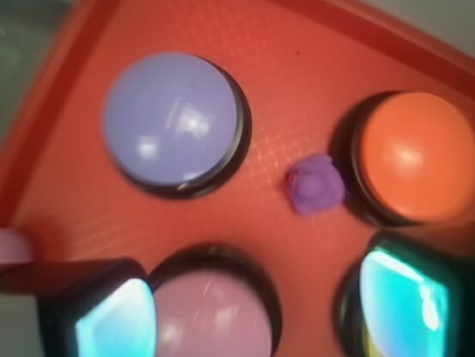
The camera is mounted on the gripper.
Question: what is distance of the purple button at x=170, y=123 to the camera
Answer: 14.2 cm

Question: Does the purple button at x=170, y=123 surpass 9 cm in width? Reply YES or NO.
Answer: NO

